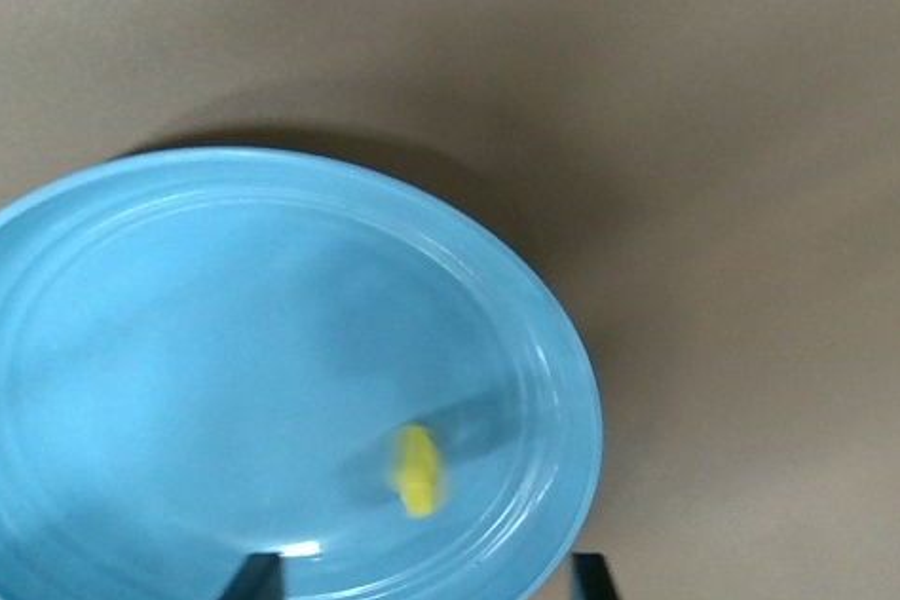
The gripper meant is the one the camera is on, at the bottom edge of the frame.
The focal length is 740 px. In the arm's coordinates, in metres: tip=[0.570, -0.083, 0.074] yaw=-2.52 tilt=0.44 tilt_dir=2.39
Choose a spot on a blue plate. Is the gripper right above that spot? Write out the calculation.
Blue plate: at (88, 357)
Spot straight below the gripper: (416, 387)
Error right in the image ≈ -0.094 m
Error up in the image ≈ 0.020 m
Image right, in the arm's axes = (cos(yaw), sin(yaw)) = (cos(-2.52), sin(-2.52)) = (-0.813, -0.582)
Image up, in the arm's axes = (-sin(yaw), cos(yaw)) = (0.582, -0.813)
Move = error right · image right + error up · image up = -0.094 · (-0.813, -0.582) + 0.020 · (0.582, -0.813) = (0.088, 0.038) m
New position = tip + move = (0.570, -0.083) + (0.088, 0.038) = (0.658, -0.045) m
Distance to move = √(0.088² + 0.038²) = 0.096 m
Lined up (within 0.02 m)? 0.096 ≥ 0.02, so no
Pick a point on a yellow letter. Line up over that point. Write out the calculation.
Yellow letter: at (418, 471)
Spot straight below the gripper: (416, 387)
Error right in the image ≈ -0.001 m
Error up in the image ≈ -0.027 m
Image right, in the arm's axes = (cos(yaw), sin(yaw)) = (cos(-2.52), sin(-2.52)) = (-0.813, -0.582)
Image up, in the arm's axes = (-sin(yaw), cos(yaw)) = (0.582, -0.813)
Move = error right · image right + error up · image up = -0.001 · (-0.813, -0.582) + (-0.027) · (0.582, -0.813) = (-0.015, 0.023) m
New position = tip + move = (0.570, -0.083) + (-0.015, 0.023) = (0.555, -0.060) m
Distance to move = √((-0.015)² + 0.023²) = 0.027 m
Lined up before the move (within 0.02 m)? 0.027 ≥ 0.02, so no
